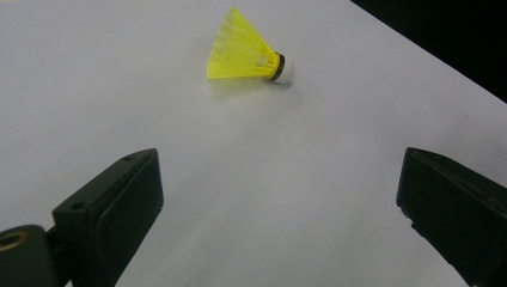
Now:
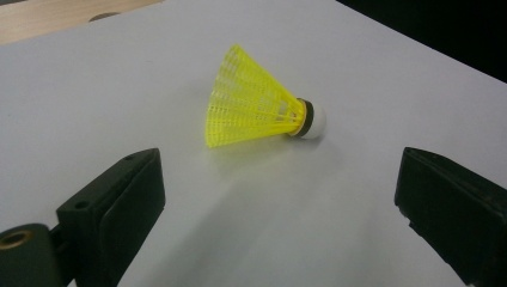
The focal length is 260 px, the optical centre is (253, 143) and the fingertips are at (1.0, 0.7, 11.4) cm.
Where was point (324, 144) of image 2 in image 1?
[292, 88]
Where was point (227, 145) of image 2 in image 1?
[222, 81]
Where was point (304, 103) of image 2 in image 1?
[279, 55]
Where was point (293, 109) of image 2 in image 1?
[271, 58]
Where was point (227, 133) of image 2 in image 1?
[223, 71]
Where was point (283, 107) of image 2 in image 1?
[264, 56]
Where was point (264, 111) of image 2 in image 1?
[250, 59]
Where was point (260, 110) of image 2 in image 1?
[246, 55]
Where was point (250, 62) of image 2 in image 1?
[242, 21]
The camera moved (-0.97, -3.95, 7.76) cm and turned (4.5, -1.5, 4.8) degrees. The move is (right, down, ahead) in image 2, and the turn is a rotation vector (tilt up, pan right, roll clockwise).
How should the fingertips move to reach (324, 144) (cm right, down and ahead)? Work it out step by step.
In image 1: (292, 88)
Lens distortion: small
With the camera's turn undone = (292, 88) rotated by (-4.5, 1.5, -4.8) degrees = (295, 106)
Parallax in y = 106 - 144 = -38 px
Pixels from centre = 106 - 143 = -37 px
Depth = (focal length · move down - pixels from centre · move ahead) / parallax = (260 · (-3.95) - (-37) · 7.76) / (-38) = (-1027 - (-287.12)) / (-38) = -739.88 / (-38) = 19.5 cm
Right of the camera = (x - centre x) · depth / focal length = (324 - 253) · 19.5 / 260 = 5.3 cm
Down from the camera = (y - centre y) · depth / focal length = (144 - 143) · 19.5 / 260 = 0.1 cm
Offset = (right, down, depth) - fingertips = (5.3, 0.1, 19.5) - (1.0, 0.7, 11.4) = (4.3, -0.6, 8.1) cm
Is that point where the fingertips would close? no
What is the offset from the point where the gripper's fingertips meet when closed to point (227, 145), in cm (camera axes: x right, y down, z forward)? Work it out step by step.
In image 1: (222, 81)
Lens distortion: small
With the camera's turn undone = (222, 81) rotated by (-4.5, 1.5, -4.8) degrees = (225, 105)
Parallax in y = 105 - 145 = -40 px
Pixels from centre = 105 - 143 = -38 px
Depth = (focal length · move down - pixels from centre · move ahead) / parallax = (260 · (-3.95) - (-38) · 7.76) / (-40) = (-1027 - (-294.88)) / (-40) = -732.12 / (-40) = 18.3 cm
Right of the camera = (x - centre x) · depth / focal length = (227 - 253) · 18.3 / 260 = -1.8 cm
Down from the camera = (y - centre y) · depth / focal length = (145 - 143) · 18.3 / 260 = 0.1 cm
Offset = (right, down, depth) - fingertips = (-1.8, 0.1, 18.3) - (1.0, 0.7, 11.4) = (-2.8, -0.6, 6.9) cm
Is that point where the fingertips would close? no
